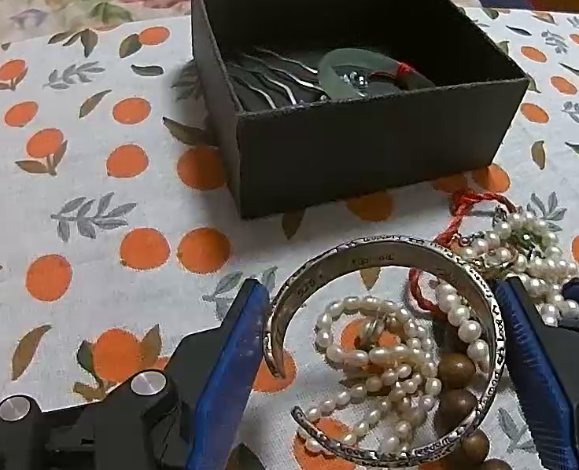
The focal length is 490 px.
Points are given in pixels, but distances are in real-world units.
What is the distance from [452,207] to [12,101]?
0.794 feet

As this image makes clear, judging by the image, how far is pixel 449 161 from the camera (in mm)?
209

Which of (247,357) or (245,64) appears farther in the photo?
(245,64)

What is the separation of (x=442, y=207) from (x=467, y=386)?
0.087 m

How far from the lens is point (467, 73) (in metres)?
0.217

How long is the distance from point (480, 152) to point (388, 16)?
0.114 metres

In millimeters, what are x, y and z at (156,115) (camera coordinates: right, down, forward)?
(-69, -58, 235)

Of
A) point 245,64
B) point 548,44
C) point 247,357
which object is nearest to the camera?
point 247,357

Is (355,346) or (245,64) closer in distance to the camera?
(355,346)

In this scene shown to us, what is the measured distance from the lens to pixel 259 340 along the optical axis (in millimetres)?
115

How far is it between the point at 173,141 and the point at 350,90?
3.43 inches

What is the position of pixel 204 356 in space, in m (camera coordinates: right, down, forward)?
(-0.018, 0.025, 0.096)

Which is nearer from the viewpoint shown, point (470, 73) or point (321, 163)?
point (321, 163)

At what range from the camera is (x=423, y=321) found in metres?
0.175

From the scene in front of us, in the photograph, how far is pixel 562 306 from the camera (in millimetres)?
171

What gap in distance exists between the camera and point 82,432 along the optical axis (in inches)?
3.03

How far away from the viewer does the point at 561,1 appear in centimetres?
134.8

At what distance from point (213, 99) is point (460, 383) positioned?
15.3 centimetres

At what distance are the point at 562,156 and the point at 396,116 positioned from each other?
0.128 m

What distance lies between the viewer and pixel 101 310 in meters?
0.170

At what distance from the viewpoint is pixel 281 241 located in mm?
194

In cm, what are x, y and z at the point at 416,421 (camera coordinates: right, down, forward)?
(3.9, 6.3, 15.0)

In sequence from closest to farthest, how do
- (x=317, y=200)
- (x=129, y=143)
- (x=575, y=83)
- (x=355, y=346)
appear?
(x=355, y=346) → (x=317, y=200) → (x=129, y=143) → (x=575, y=83)
